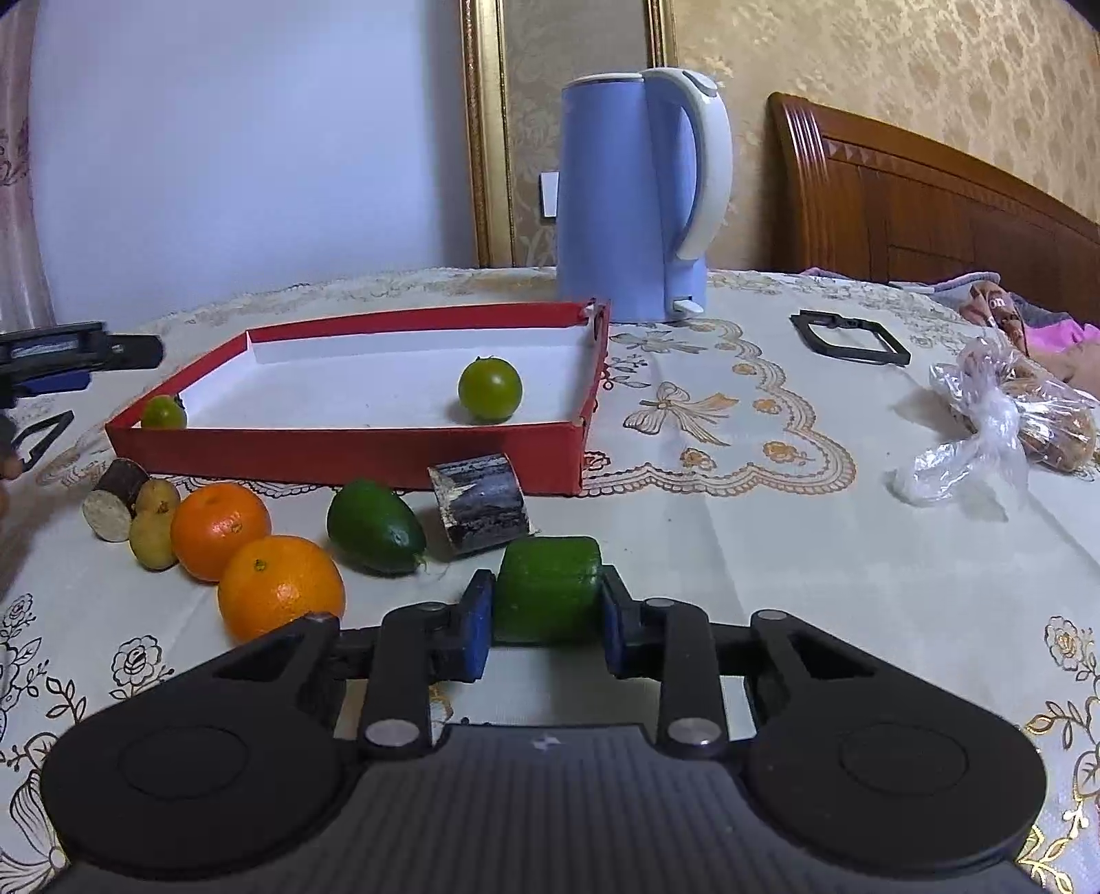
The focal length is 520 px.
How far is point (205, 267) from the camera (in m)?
0.94
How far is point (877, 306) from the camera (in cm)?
51.1
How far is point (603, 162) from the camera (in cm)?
38.5
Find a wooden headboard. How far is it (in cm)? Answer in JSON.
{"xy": [928, 207], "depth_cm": 87.7}
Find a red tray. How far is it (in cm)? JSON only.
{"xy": [344, 451], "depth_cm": 22.4}
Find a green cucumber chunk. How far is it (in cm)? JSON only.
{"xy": [546, 585], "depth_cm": 12.8}
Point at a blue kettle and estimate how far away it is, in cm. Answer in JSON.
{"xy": [632, 200], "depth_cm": 39.3}
